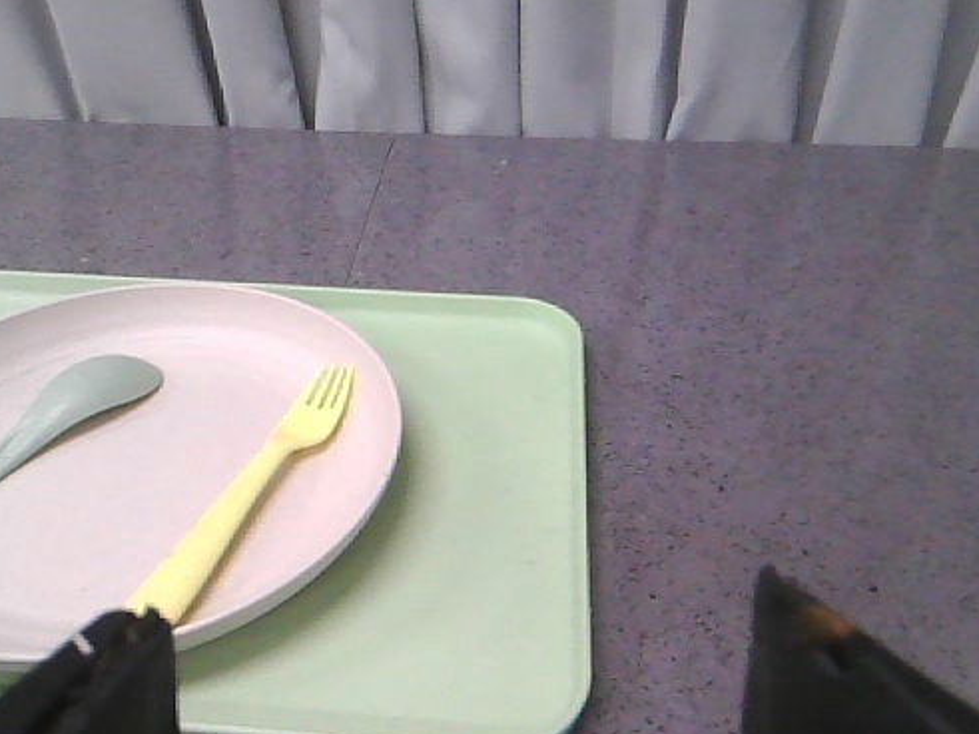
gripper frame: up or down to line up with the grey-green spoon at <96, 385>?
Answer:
It's down.
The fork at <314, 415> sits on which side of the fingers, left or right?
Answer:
I'd say left.
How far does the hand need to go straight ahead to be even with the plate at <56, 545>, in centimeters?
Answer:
Approximately 24.3 centimeters.
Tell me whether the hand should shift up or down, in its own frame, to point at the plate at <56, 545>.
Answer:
Shift down.
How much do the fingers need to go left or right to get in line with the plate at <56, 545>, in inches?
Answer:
Close to 6.0 inches left.
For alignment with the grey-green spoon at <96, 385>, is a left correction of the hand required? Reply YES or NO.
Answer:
YES.
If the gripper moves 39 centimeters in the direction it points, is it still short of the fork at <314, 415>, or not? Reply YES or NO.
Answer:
NO.
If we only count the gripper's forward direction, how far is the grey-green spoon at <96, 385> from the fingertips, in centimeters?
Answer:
Close to 31.7 centimeters.
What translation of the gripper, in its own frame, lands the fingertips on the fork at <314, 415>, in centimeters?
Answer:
It's 5.9 centimeters left, 8.8 centimeters down and 30.9 centimeters forward.
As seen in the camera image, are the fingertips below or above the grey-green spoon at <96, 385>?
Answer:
In the camera image, the fingertips are below the grey-green spoon at <96, 385>.
